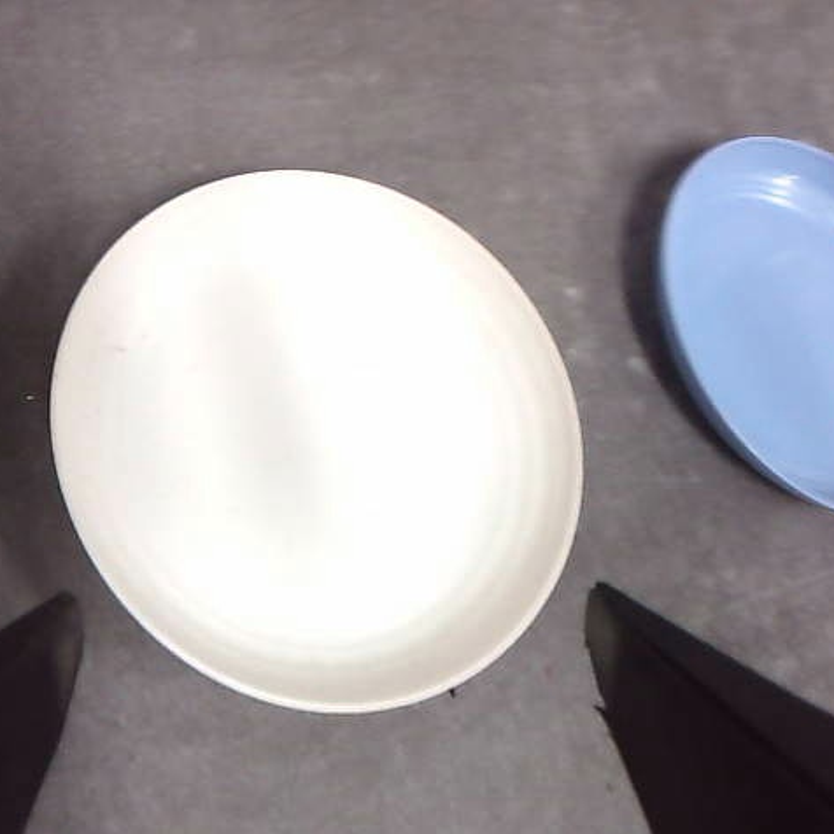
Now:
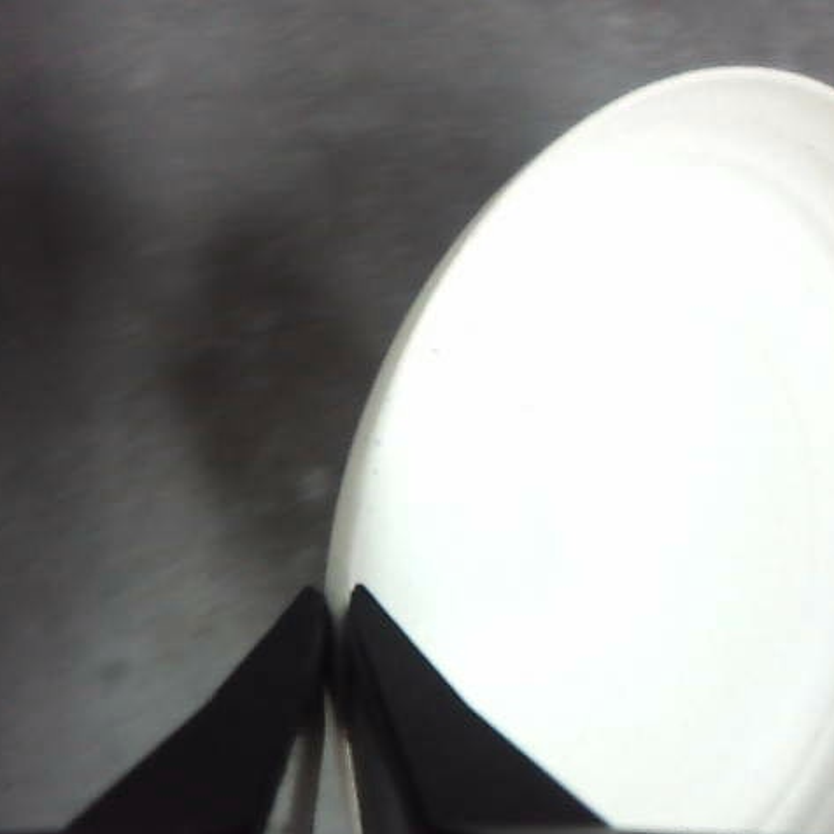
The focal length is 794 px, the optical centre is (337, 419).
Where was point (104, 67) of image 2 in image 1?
[157, 32]
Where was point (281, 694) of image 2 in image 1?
on the gripper
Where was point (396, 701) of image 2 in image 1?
on the gripper
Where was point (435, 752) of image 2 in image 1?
on the gripper
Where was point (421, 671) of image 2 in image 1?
on the gripper
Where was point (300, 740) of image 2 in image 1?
on the gripper
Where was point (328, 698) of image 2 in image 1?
on the gripper
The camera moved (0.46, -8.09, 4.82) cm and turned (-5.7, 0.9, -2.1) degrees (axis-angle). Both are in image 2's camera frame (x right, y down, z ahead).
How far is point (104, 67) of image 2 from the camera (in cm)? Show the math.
Same point in image 1: (157, 32)
Lens distortion: small
Corrected for the turn = (157, 32) rotated by (5.7, -0.9, 2.1) degrees = (150, -80)
Shift in y = -80 - 67 = -147 px
Pixels from centre = -80 - 419 = -499 px
Depth = (focal length · move down - pixels from centre · move ahead) / shift = (794 · (-8.09) - (-499) · 4.82) / (-147) = (-6423.46 - (-2405.18)) / (-147) = -4018.28 / (-147) = 27.3 cm
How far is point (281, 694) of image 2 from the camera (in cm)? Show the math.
Same point in image 1: it moves with the camera, so can't triangulate
Depth ≈ 9.0 cm
